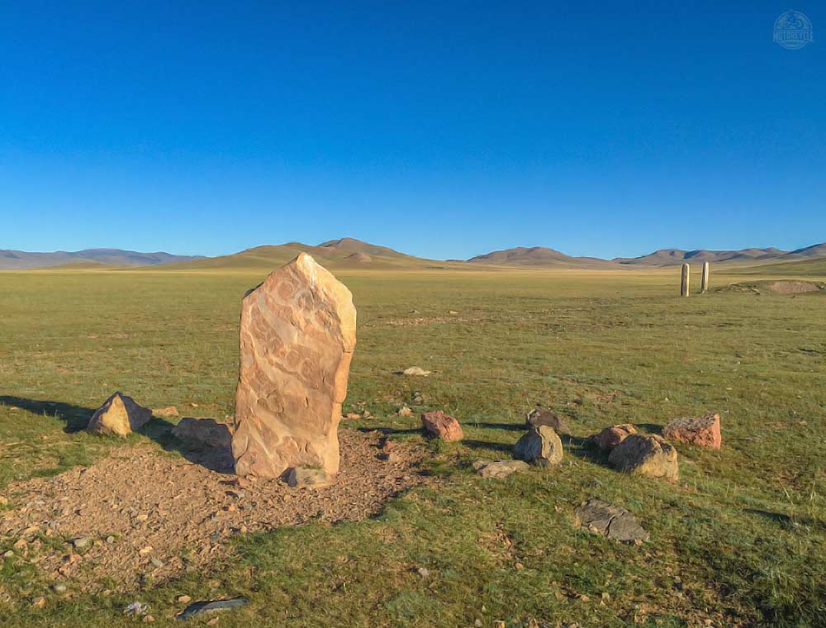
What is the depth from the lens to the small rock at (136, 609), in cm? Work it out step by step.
Edge pixels: (124, 609), (148, 609)
Actual span across the line of sight ~ 21.6 cm
Span in the image = 148 - 124 = 24 px
Focal length ~ 570 px
Distance = focal length * actual span / span in the image = 570 * 21.6 / 24 = 513.0 cm
